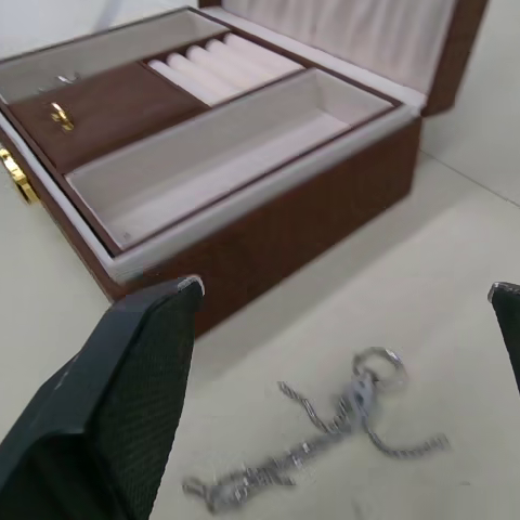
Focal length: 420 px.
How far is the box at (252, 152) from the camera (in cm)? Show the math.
Actual span ≈ 20.2 cm
Opposite edges: (49, 211), (457, 93)
Apparent span = √((457 - 49)² + (211 - 93)²) = 425 px
Distance = focal length × actual span / apparent span = 420 × 20.2 / 425 = 20.0 cm
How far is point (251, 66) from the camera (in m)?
0.24
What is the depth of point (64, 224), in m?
0.18
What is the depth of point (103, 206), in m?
0.18
